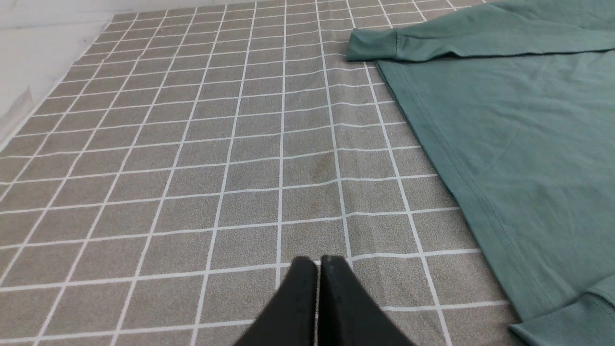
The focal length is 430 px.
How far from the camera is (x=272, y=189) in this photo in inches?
13.67

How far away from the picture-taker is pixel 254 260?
291 millimetres

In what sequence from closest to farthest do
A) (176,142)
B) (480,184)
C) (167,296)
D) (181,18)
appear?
(167,296)
(480,184)
(176,142)
(181,18)

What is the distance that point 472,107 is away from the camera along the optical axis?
0.412 m

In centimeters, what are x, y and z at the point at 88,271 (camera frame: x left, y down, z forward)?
(15.1, 6.3, 29.7)

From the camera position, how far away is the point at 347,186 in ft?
1.119

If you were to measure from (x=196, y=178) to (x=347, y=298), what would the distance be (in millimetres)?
297

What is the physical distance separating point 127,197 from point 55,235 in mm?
57

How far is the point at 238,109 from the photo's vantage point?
1.478ft

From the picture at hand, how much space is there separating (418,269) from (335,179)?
0.105 metres

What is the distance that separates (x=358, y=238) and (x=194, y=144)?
19.4cm

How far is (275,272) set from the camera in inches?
11.11

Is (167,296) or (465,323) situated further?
(167,296)

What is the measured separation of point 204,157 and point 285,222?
0.383ft

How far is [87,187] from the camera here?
0.370 meters

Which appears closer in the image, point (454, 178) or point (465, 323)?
point (465, 323)

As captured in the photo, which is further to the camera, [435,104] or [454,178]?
[435,104]

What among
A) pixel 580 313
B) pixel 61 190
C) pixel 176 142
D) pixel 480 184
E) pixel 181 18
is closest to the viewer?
pixel 580 313

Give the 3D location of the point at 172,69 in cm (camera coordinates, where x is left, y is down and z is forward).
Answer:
(17.1, -13.6, 53.9)

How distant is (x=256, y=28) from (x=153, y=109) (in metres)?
0.231

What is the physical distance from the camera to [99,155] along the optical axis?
0.406m

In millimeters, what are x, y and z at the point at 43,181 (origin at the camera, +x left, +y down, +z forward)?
(234, 2, 383)

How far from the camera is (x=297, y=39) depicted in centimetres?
58.0
